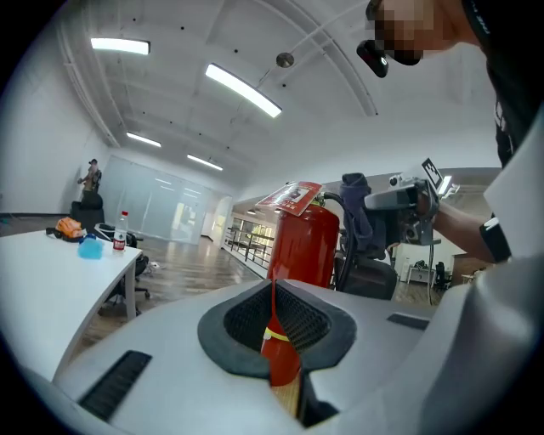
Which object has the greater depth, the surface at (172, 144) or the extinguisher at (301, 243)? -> the surface at (172, 144)
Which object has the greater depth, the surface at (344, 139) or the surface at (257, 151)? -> the surface at (257, 151)
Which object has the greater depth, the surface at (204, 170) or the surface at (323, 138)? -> the surface at (204, 170)
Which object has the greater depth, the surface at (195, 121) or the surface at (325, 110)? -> the surface at (195, 121)
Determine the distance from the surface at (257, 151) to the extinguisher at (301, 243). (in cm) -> around 473 centimeters
